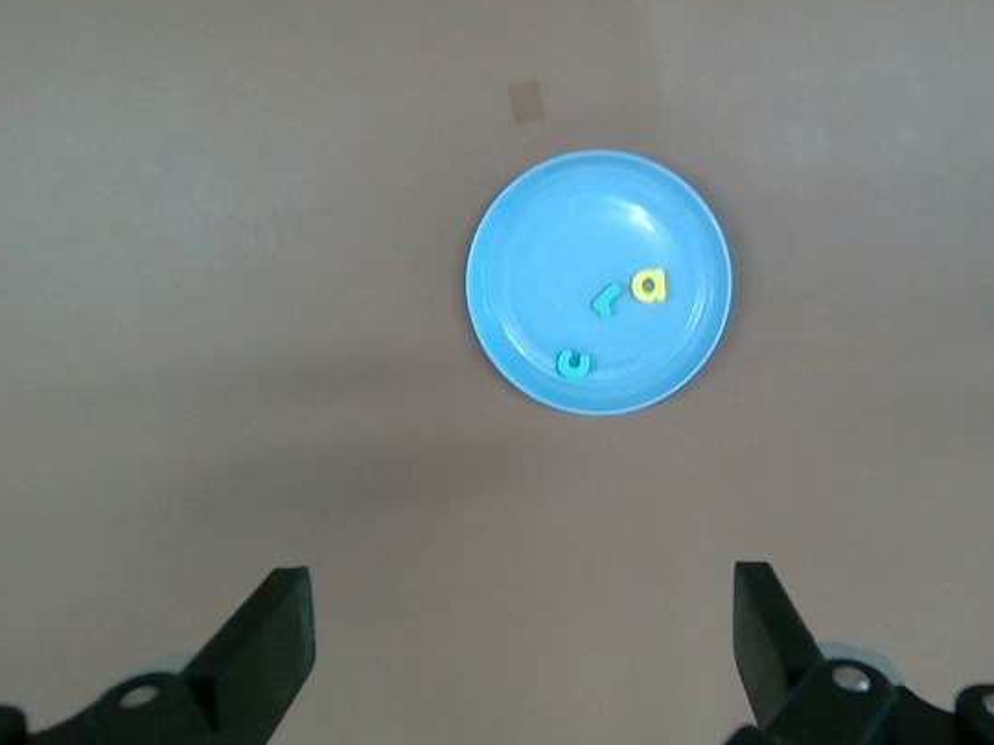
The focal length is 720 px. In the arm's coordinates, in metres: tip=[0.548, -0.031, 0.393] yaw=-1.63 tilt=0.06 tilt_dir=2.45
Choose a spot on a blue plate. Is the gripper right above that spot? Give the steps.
Blue plate: pixel (589, 341)
Spot straight below the gripper: (577, 322)
Offset right in the picture ≈ 0.010 m
Offset up in the picture ≈ -0.014 m
Picture right, in the arm's axes = (cos(yaw), sin(yaw)) = (cos(-1.63), sin(-1.63)) = (-0.059, -0.998)
Picture up, in the arm's axes = (-sin(yaw), cos(yaw)) = (0.998, -0.059)
Move = offset right * picture right + offset up * picture up = 0.010 * (-0.059, -0.998) + (-0.014) * (0.998, -0.059) = (-0.015, -0.009) m
Target = tip + move = (0.548, -0.031) + (-0.015, -0.009) = (0.533, -0.040) m
Distance to move = sqrt((-0.015)^2 + (-0.009)^2) = 0.017 m
Lined up (within 0.02 m)? 0.017 < 0.02, so yes
